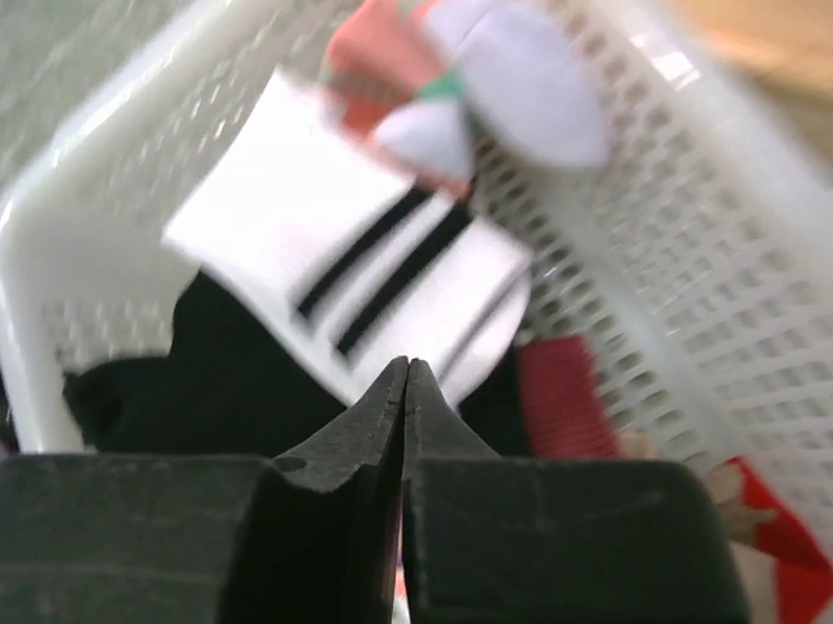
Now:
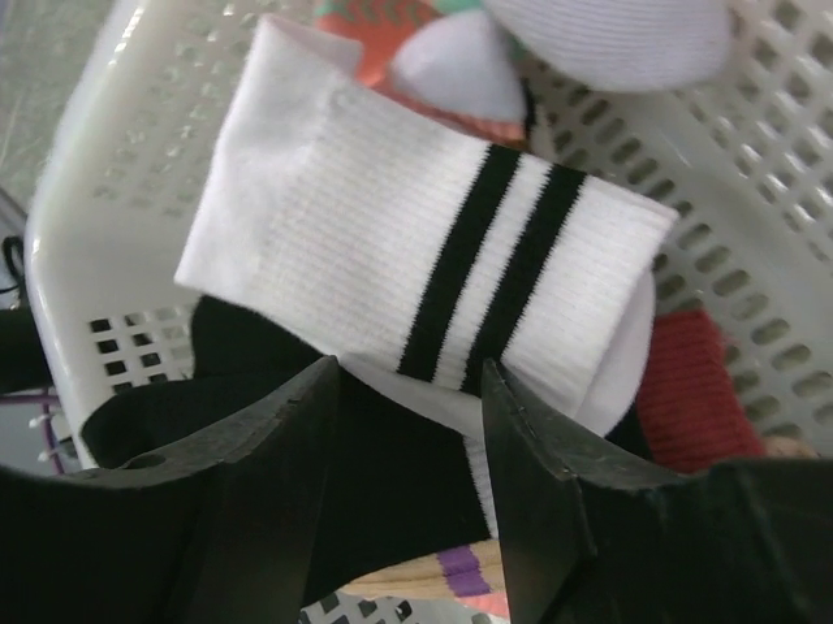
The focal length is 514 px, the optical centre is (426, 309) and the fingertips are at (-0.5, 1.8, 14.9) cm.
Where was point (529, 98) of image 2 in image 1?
[479, 167]
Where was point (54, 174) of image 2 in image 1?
[45, 164]
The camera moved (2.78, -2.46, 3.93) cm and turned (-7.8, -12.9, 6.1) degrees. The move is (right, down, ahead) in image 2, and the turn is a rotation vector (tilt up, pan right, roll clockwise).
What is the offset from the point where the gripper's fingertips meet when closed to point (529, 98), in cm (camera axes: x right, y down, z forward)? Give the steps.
Match in image 1: (479, 167)
Lens distortion: small
With the camera's turn undone = (479, 167) rotated by (7.8, 12.9, -6.1) degrees = (585, 67)
Shift in x = 585 - 529 = 56 px
Pixels from centre = 585 - 426 = 159 px
Depth = (focal length * move right - pixels from centre * move ahead) / shift = (514 * 2.78 - 159 * 3.93) / 56 = (1428.92 - 624.87) / 56 = 804.05 / 56 = 14.4 cm
Right of the camera = (x - centre x) * depth / focal length = (529 - 426) * 14.4 / 514 = 2.9 cm
Down from the camera = (y - centre y) * depth / focal length = (98 - 309) * 14.4 / 514 = -5.9 cm
From the fingertips = (right, down, depth) - fingertips = (2.9, -5.9, 14.4) - (-0.5, 1.8, 14.9) = (3.4, -7.7, -0.5) cm
Would the fingertips close on that exact spot? no
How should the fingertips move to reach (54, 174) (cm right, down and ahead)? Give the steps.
Match in image 1: (45, 164)
Lens distortion: small
With the camera's turn undone = (45, 164) rotated by (7.8, 12.9, -6.1) degrees = (175, 142)
Shift in x = 175 - 54 = 121 px
Pixels from centre = 175 - 426 = -251 px
Depth = (focal length * move right - pixels from centre * move ahead) / shift = (514 * 2.78 - (-251) * 3.93) / 121 = (1428.92 - (-986.43)) / 121 = 2415.35 / 121 = 20.0 cm
Right of the camera ~ -14.7 cm
Down from the camera ~ -5.3 cm
From the fingertips = (right, down, depth) - fingertips = (-14.7, -5.3, 20.0) - (-0.5, 1.8, 14.9) = (-14.2, -7.1, 5.1) cm
Would the fingertips close on that exact spot? no
